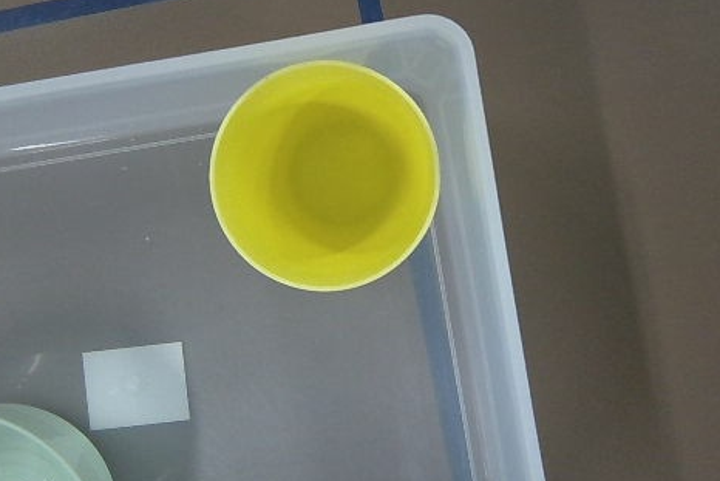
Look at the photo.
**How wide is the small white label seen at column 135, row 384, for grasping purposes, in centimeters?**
4.3 centimeters

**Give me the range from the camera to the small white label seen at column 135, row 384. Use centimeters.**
31.8 centimeters

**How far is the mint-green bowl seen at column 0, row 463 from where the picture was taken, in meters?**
0.315 meters

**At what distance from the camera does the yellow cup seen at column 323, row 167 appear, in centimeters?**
30.1 centimeters

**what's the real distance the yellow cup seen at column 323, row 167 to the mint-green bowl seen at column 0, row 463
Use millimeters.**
194 millimeters

